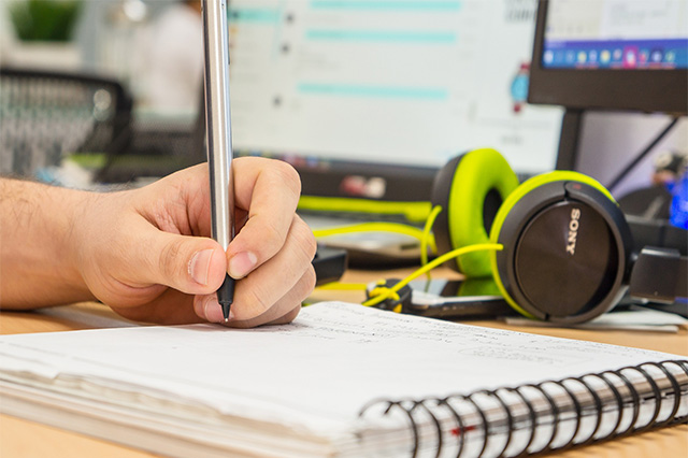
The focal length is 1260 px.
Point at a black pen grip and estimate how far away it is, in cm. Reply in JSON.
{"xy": [226, 296], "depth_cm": 52.0}
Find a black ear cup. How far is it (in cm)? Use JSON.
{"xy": [562, 251], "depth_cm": 60.4}
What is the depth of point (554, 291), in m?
0.609
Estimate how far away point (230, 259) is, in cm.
51.5
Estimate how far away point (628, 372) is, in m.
0.478
